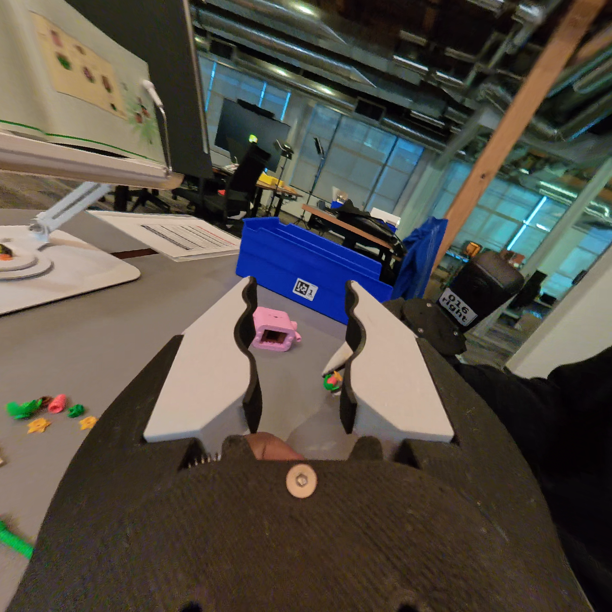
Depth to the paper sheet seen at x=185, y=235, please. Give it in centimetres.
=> 56.1 cm
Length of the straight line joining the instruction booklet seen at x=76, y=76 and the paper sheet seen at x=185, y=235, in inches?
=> 14.4 in
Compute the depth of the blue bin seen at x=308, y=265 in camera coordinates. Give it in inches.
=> 17.4 in
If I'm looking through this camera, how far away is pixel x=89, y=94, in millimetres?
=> 216 mm
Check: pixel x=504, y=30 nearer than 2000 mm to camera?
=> no
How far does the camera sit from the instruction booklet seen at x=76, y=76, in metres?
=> 0.205 m
